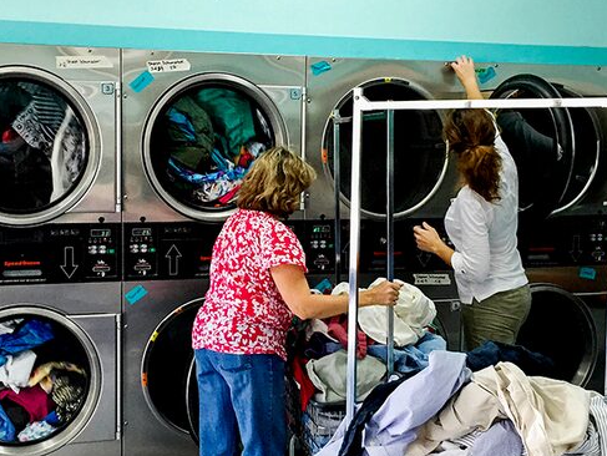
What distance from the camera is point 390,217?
2453 mm

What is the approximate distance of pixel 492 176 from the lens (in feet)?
10.1

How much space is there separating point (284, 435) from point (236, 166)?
1220 mm

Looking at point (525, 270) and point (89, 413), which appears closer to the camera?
point (89, 413)

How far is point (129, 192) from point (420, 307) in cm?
130

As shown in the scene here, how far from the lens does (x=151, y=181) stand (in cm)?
325

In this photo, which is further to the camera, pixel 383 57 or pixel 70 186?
pixel 383 57

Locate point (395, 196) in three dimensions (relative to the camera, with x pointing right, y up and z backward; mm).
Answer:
(426, 148, -3781)

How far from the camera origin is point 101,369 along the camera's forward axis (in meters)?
3.23

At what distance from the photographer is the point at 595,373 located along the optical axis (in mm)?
4021

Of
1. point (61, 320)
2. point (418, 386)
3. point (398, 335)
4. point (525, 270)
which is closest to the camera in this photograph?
point (418, 386)

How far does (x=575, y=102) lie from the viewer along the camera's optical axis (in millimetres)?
1902

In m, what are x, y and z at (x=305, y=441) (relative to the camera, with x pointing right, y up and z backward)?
(0.01, -0.70, -2.66)

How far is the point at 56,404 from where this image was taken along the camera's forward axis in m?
3.27

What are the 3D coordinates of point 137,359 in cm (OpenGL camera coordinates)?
(-68, -54, -328)

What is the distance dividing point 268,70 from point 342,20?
2.23ft

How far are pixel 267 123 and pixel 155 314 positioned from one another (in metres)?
0.95

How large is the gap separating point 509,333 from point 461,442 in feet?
5.44

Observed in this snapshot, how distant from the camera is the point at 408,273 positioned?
144 inches

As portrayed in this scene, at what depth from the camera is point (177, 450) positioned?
11.1 feet

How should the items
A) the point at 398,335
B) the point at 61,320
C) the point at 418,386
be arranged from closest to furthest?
the point at 418,386 < the point at 398,335 < the point at 61,320

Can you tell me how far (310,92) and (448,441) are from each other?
198 cm

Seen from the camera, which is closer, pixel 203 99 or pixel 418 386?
pixel 418 386
